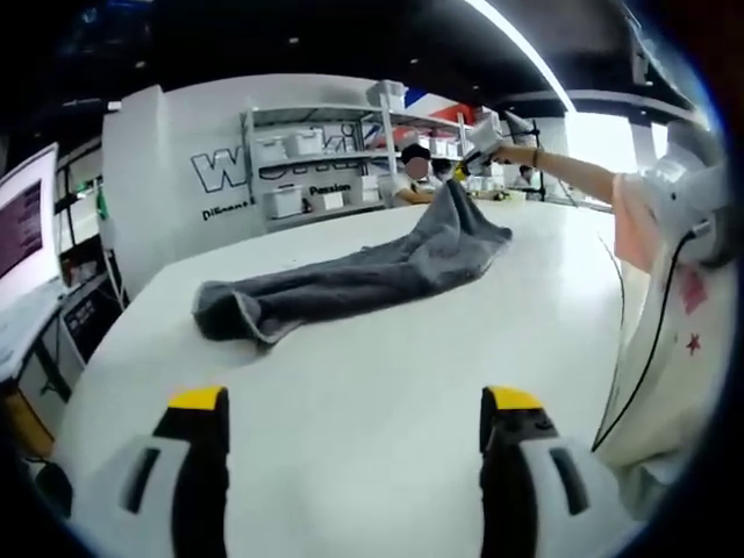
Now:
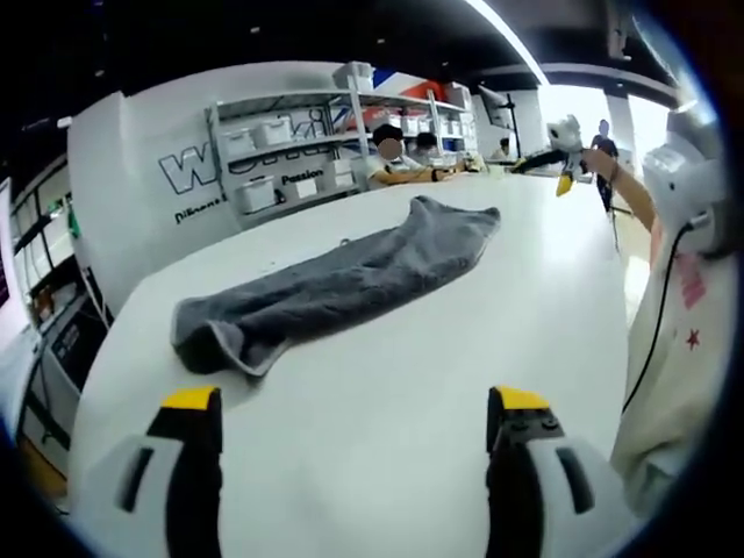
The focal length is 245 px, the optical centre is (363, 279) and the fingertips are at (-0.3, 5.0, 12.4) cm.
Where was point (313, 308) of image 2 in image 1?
[327, 295]
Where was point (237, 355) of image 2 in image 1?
[254, 321]
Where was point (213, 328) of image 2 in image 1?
[236, 297]
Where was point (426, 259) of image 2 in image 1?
[437, 264]
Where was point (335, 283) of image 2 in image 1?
[349, 276]
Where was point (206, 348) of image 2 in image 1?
[226, 314]
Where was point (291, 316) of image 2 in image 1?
[306, 300]
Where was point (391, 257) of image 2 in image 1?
[404, 257]
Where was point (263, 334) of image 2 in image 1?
[279, 311]
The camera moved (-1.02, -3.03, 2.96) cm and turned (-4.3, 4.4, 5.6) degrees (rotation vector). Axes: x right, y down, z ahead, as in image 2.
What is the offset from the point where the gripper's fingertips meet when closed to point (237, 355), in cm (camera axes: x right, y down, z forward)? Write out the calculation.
Match in image 1: (254, 321)
Lens distortion: too large to triangulate
Depth ≈ 21.2 cm
Right of the camera ≈ -12.5 cm
Down from the camera ≈ 7.5 cm
From the fingertips = (right, down, depth) − fingertips = (-12.5, 7.5, 21.2) − (-0.3, 5.0, 12.4) = (-12.2, 2.5, 8.8) cm
Between the fingers? no
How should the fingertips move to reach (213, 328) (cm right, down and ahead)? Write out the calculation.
Match in image 1: (236, 297)
Lens distortion: too large to triangulate
Depth ≈ 18.5 cm
Right of the camera ≈ -13.4 cm
Down from the camera ≈ 4.3 cm
From the fingertips = (right, down, depth) − fingertips = (-13.4, 4.3, 18.5) − (-0.3, 5.0, 12.4) = (-13.1, -0.7, 6.1) cm
Between the fingers? no
